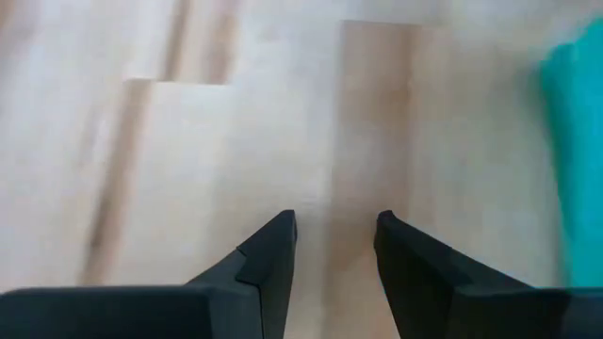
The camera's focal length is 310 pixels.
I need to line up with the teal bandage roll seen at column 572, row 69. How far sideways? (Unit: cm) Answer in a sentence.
Lining my fingers up with the teal bandage roll seen at column 572, row 69 takes a sideways move of 9.5 centimeters right.

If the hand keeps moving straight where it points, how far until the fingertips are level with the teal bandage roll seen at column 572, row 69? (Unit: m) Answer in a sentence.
Projected onto the approach axis, the distance from the fingertips to the teal bandage roll seen at column 572, row 69 comes to 0.031 meters.

